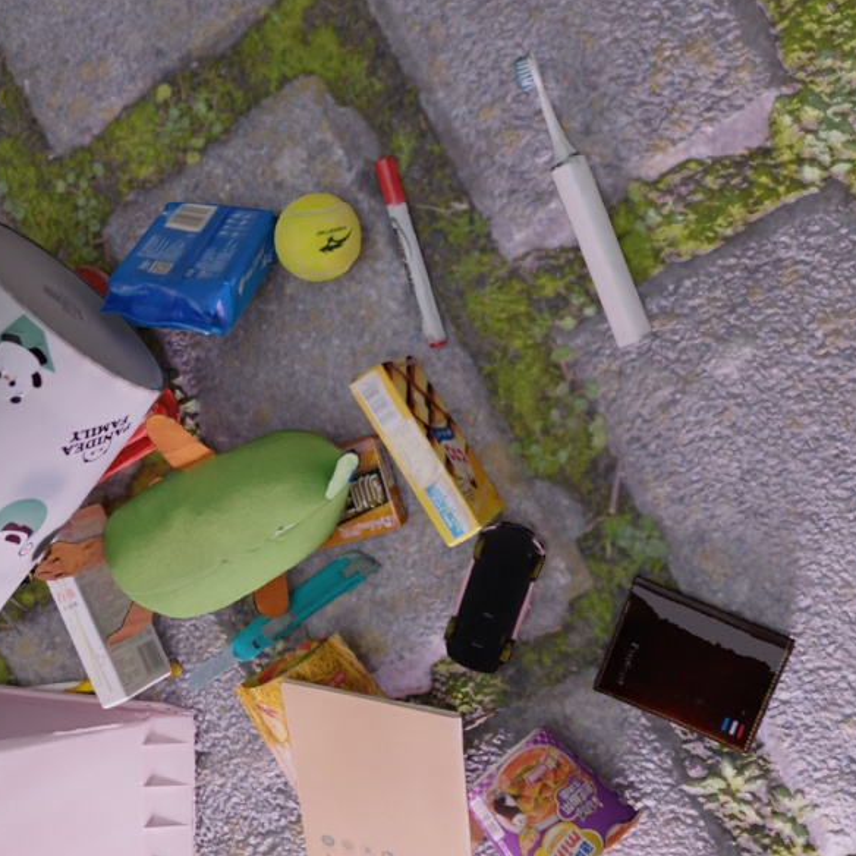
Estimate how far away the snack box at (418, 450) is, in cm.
99.3
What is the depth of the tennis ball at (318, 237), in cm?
100.5
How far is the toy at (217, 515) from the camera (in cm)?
100.8
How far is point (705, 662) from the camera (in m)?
0.980
